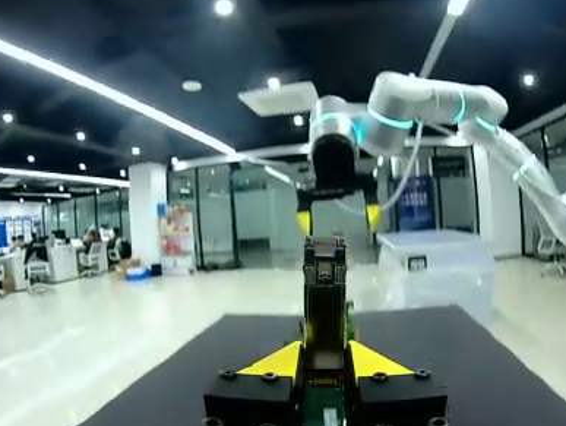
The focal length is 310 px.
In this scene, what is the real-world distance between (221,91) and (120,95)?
1.391 metres

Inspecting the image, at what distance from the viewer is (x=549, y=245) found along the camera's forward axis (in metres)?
3.545

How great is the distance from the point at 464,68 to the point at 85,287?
7.109 m

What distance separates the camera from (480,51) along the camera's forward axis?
2453 mm

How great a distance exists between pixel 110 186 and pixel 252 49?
5235mm

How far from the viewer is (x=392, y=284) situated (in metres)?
2.620

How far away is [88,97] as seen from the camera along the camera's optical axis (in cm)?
328.9

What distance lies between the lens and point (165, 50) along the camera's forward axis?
2.644 m

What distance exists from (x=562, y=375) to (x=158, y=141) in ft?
20.534

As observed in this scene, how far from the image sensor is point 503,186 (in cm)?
449.5

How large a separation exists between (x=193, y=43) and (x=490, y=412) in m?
3.244

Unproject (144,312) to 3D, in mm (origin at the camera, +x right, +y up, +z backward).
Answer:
(-1858, -1246, -3593)

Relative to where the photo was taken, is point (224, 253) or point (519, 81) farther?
point (224, 253)

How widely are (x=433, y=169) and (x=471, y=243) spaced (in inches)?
125.82

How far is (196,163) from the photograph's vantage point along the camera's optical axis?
20.080ft

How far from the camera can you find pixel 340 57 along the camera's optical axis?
298.5cm

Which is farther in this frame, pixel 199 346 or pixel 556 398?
pixel 199 346

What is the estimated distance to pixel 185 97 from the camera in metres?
3.767

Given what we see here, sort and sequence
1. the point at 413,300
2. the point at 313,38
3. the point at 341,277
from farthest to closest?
the point at 313,38, the point at 413,300, the point at 341,277

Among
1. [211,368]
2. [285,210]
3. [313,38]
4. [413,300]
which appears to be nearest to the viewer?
[211,368]

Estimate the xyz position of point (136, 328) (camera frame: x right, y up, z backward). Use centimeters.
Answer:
(-166.5, -122.6, -297.0)

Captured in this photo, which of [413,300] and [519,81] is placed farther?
[519,81]

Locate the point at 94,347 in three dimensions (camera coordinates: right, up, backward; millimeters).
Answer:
(-1904, -1243, -2389)
